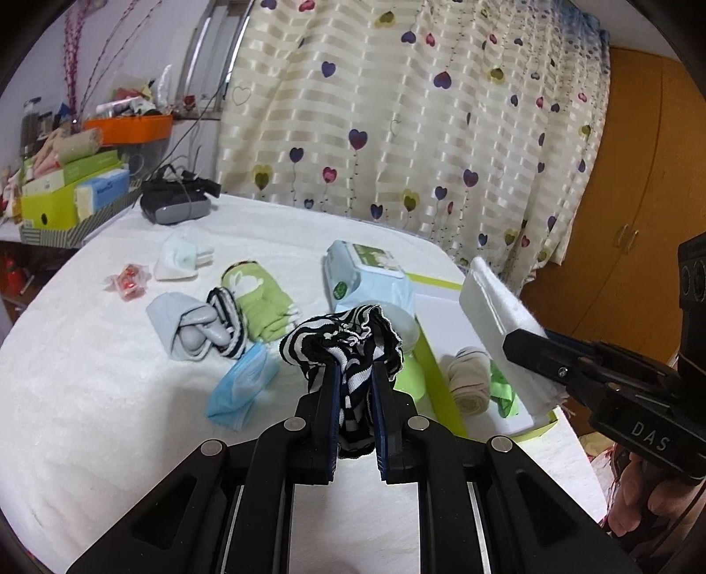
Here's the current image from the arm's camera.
farther from lens, the rolled cream sock located at x=470, y=387 or the spot at pixel x=424, y=148 = spot at pixel x=424, y=148
the black-and-white striped sock located at x=342, y=342 to the towel located at x=503, y=318 straight line (centimeters) = 9
d(the white sock located at x=181, y=258, the green lid located at x=413, y=378) (centimeters) = 29
the blue face mask located at x=241, y=389 depth (from camera) (centimeters) = 17
camera proximity the black-and-white striped sock located at x=342, y=342 vs the spot at pixel x=467, y=285 = black-and-white striped sock located at x=342, y=342
